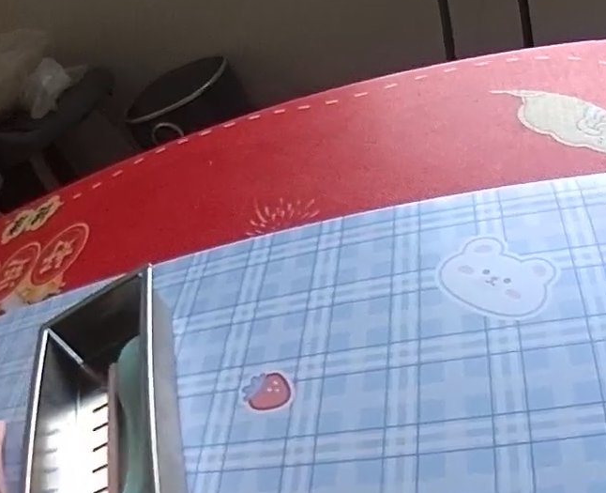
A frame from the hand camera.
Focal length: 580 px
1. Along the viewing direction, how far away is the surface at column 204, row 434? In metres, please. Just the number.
0.298
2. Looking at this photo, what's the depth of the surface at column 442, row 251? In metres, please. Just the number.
0.330
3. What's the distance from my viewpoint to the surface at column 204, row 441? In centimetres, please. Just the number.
29.5
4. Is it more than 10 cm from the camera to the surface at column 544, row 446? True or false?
true
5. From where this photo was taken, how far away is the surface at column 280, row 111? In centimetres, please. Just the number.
55.7
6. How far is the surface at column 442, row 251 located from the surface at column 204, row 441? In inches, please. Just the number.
6.7
